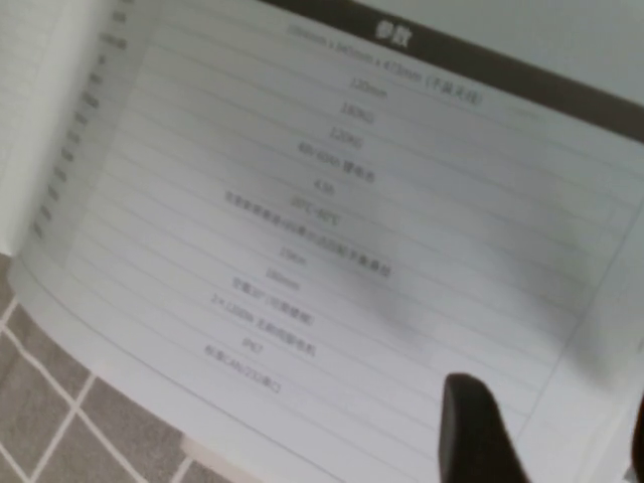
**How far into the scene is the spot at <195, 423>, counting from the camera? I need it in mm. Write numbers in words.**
One hundred seventy-seven millimetres

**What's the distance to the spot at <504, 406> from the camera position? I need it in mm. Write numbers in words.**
One hundred forty-nine millimetres

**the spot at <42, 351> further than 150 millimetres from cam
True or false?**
True

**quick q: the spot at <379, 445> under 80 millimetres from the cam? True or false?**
False

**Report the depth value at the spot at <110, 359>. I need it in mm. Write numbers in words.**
One hundred eighty-seven millimetres

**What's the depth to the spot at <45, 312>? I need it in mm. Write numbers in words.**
Two hundred millimetres

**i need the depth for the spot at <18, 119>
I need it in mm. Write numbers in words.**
Two hundred twenty-one millimetres

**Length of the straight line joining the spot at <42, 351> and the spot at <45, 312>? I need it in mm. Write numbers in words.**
Thirty-nine millimetres

